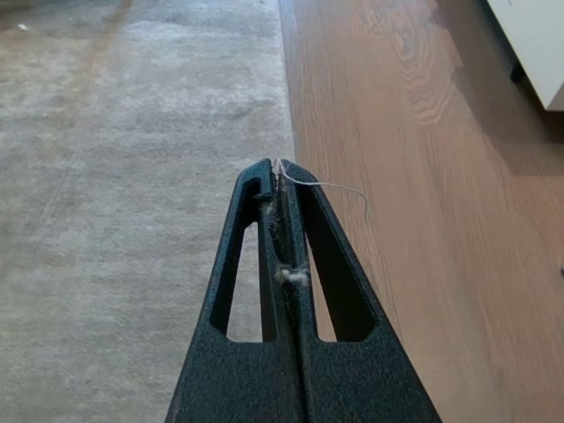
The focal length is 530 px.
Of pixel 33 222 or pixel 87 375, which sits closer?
pixel 87 375

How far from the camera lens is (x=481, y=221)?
1.02m

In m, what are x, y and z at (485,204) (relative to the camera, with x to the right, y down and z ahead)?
(0.384, -0.012, 1.050)

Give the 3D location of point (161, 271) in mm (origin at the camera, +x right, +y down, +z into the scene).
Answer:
(-211, 104, 897)

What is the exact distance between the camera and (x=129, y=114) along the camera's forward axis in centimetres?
111.0

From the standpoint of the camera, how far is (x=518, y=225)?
1.03m

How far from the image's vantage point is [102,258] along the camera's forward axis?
89.9cm

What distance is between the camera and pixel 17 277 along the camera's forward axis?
0.86 meters

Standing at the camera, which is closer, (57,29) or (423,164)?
(423,164)

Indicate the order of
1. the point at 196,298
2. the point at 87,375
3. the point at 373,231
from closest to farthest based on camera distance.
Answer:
the point at 87,375
the point at 196,298
the point at 373,231

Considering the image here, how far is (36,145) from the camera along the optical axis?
3.401ft

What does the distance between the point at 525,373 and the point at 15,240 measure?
876mm

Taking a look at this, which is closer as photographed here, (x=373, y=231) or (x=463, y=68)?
(x=373, y=231)

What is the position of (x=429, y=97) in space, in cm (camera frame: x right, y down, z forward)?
(32.7, -25.7, 122.7)

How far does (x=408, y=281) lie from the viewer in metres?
0.93

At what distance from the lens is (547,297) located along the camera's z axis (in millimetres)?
939

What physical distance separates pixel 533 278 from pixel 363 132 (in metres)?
0.43

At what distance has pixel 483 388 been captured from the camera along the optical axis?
0.84 m

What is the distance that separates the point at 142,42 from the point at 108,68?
122 millimetres

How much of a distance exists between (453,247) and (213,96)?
58.9cm

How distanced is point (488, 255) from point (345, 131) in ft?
1.23

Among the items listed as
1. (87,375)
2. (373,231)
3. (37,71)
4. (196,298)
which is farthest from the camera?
(37,71)

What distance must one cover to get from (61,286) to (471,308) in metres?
0.69
